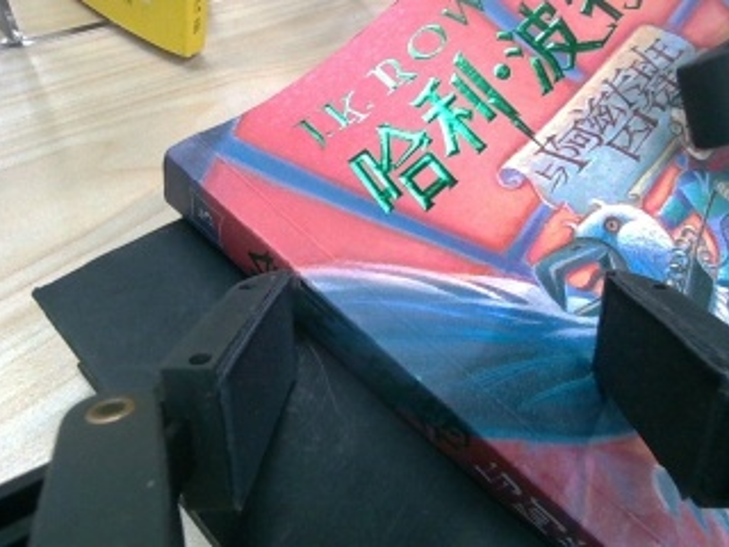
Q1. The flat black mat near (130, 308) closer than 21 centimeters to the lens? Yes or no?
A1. Yes.

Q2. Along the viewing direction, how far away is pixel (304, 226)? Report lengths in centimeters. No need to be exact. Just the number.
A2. 10

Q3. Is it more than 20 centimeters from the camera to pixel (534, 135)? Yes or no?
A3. No.

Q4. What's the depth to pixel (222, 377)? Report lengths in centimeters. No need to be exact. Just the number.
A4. 6

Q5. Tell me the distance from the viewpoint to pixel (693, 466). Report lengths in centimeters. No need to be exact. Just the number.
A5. 6

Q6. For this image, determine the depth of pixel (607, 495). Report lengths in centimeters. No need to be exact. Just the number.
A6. 8

